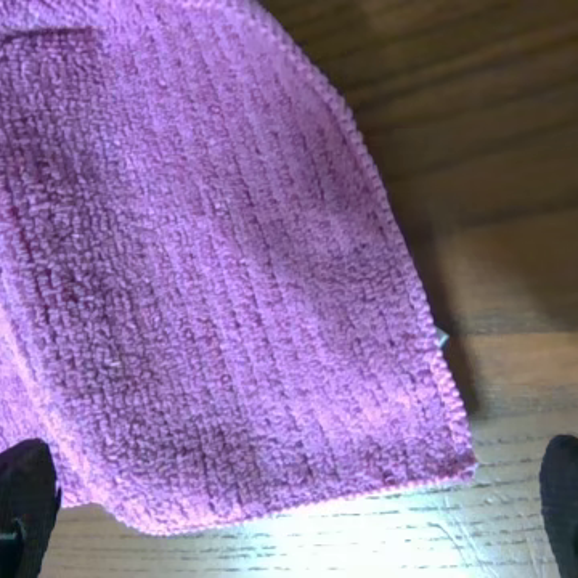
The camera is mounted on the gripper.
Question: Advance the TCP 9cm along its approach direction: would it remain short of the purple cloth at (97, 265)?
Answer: No

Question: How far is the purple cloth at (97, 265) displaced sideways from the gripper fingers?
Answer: 53mm to the left

